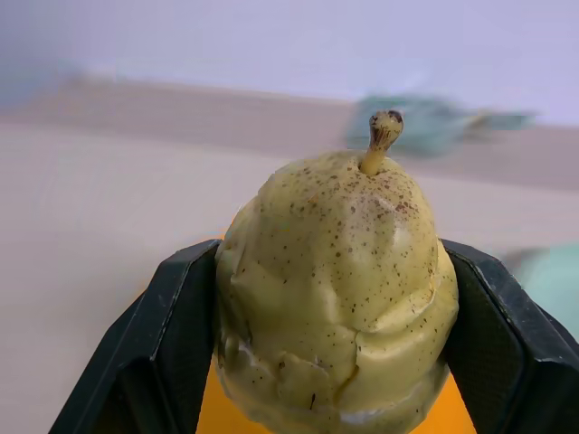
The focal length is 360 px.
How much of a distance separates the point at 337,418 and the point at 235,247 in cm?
4.0

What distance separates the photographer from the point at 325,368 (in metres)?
0.064

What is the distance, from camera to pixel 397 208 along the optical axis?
0.069 meters

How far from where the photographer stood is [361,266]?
0.210 ft

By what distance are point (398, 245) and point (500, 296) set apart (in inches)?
0.87

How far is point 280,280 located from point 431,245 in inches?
1.23

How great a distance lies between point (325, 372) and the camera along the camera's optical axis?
0.211 ft

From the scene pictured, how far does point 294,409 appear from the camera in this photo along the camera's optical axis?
0.224ft

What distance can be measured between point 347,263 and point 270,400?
0.032 m

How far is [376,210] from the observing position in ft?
0.219

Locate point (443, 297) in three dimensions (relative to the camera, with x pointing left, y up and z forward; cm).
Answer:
(-3.2, -1.6, 7.3)

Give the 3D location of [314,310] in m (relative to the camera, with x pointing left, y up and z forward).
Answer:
(-0.004, -0.017, 0.064)

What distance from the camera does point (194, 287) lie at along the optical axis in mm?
76

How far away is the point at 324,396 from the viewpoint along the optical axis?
6.6cm

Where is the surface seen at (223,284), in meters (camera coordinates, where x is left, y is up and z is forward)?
(0.014, -0.014, 0.078)

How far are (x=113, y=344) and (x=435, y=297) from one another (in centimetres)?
6.1

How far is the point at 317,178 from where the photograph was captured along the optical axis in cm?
7.2
